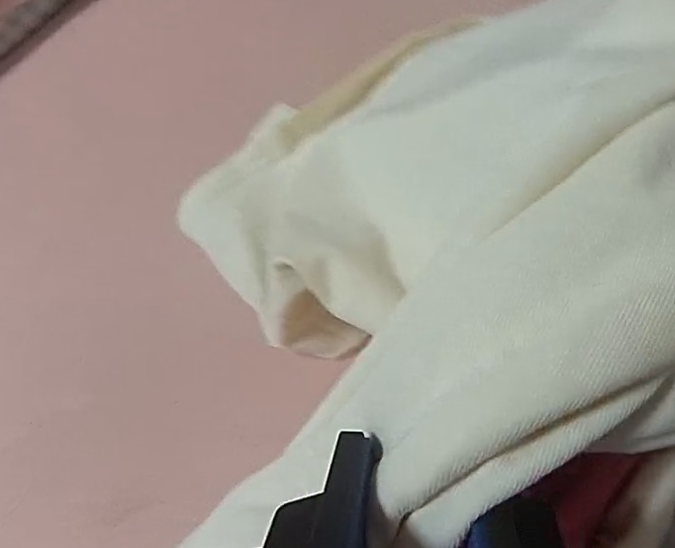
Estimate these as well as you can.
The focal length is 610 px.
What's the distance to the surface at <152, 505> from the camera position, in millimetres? Roughly 289 mm from the viewpoint.
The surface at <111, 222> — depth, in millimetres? Roughly 393 mm from the viewpoint.
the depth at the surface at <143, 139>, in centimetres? Maybe 41.3 cm.
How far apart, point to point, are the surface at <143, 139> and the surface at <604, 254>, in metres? Around 0.374 m, point to point.
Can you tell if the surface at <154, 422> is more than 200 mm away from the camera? Yes
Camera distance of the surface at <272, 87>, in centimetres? Roughly 36.7 cm.
